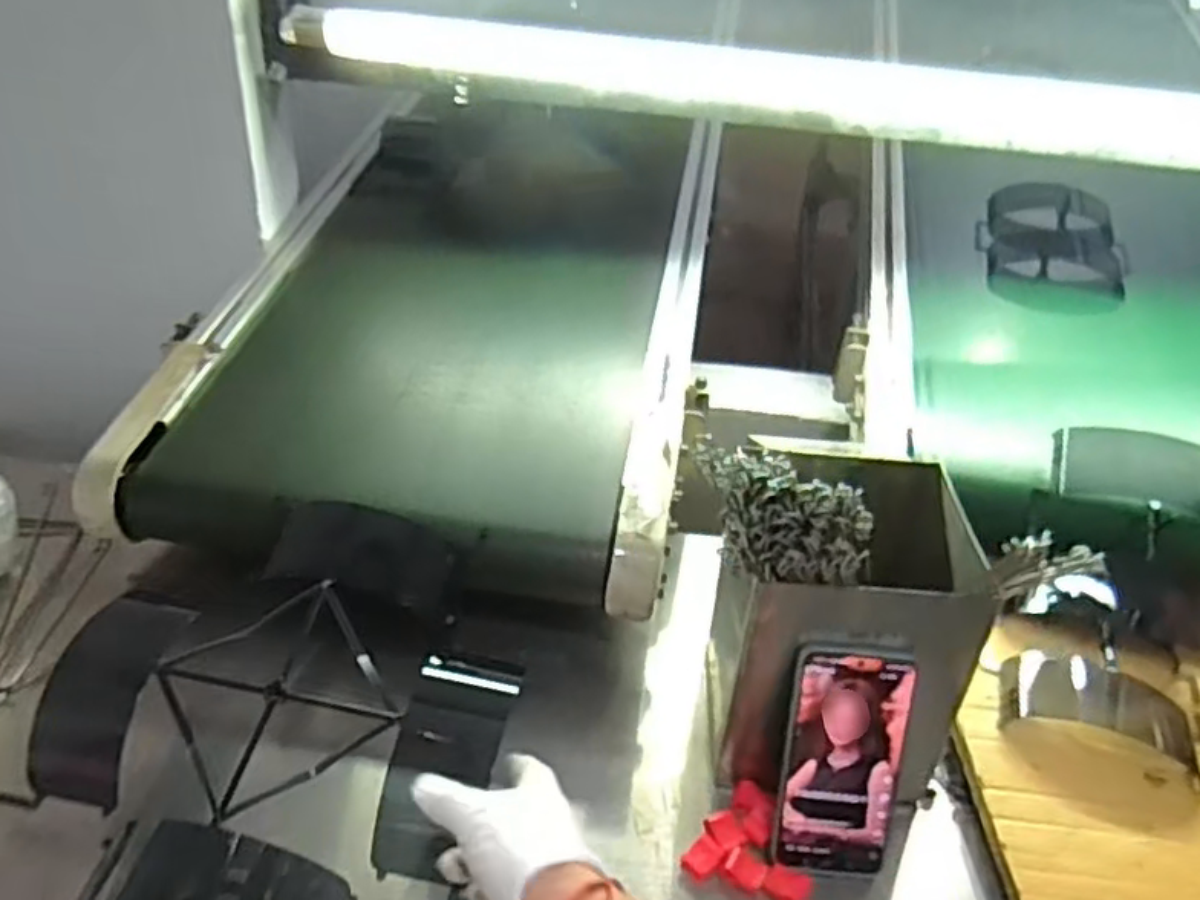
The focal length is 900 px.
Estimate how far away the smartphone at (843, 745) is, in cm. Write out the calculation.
Edge pixels: (858, 644), (826, 872)
Real span parallel to the image plane: about 15.1 cm
Span in the image = sqrt((858 - 826)^2 + (872 - 644)^2) = 230 px
Depth = focal length * real span / span in the image = 900 * 15.1 / 230 = 59.1 cm
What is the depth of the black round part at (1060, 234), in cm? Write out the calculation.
Edge pixels: (976, 245), (1122, 247)
Real span parallel to the image plane: about 17.5 cm
Span in the image = sqrt((1122 - 976)^2 + (247 - 245)^2) = 146 px
Depth = focal length * real span / span in the image = 900 * 17.5 / 146 = 107.9 cm
